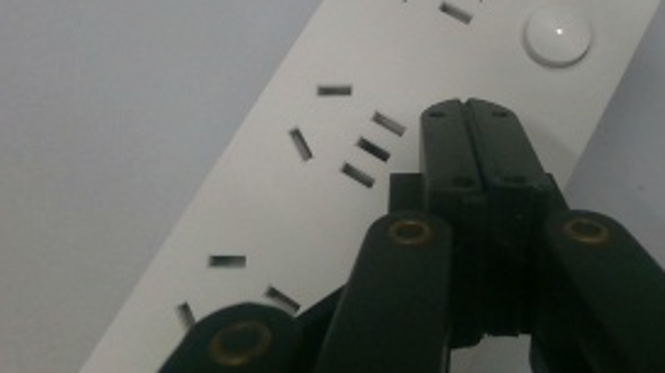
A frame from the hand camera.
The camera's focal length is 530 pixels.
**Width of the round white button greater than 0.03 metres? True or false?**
false

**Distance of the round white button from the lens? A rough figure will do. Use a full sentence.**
The range from the camera to the round white button is 0.11 metres.

